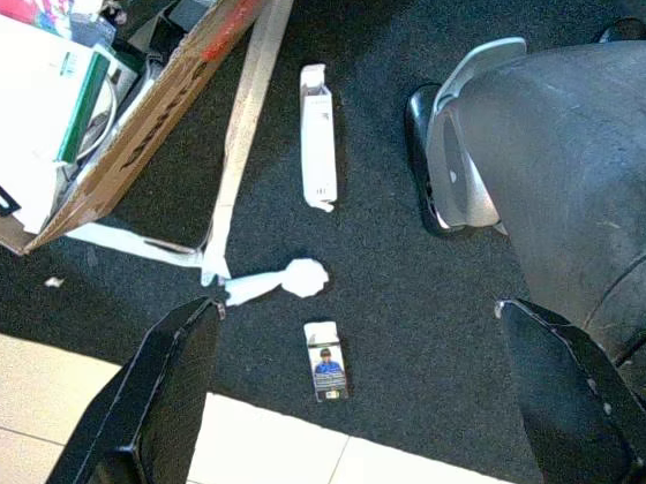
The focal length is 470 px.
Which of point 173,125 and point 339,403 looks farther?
point 339,403

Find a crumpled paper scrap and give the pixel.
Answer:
(285, 279)

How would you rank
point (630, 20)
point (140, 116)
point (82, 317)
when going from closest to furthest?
point (140, 116) → point (630, 20) → point (82, 317)

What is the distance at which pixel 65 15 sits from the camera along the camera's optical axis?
441mm

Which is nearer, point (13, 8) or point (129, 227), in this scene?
point (13, 8)

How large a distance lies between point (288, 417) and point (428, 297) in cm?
28.7

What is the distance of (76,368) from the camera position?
0.704 m

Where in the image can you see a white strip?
(318,152)

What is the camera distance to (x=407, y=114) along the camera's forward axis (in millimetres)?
574

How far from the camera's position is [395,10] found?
0.551m

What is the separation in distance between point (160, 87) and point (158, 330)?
15.05 inches

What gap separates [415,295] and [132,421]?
604 millimetres

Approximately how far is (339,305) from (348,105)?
10.71 inches

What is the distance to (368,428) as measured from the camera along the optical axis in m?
0.712

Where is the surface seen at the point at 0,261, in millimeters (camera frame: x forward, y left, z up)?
(658, 457, -27)

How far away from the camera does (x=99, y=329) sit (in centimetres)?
67.9

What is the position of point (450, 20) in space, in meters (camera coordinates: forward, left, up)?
(0.553, -0.153, 0.267)

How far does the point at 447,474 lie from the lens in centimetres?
73.4

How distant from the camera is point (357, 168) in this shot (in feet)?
1.977

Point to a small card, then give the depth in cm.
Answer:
[327,373], 66.3 cm
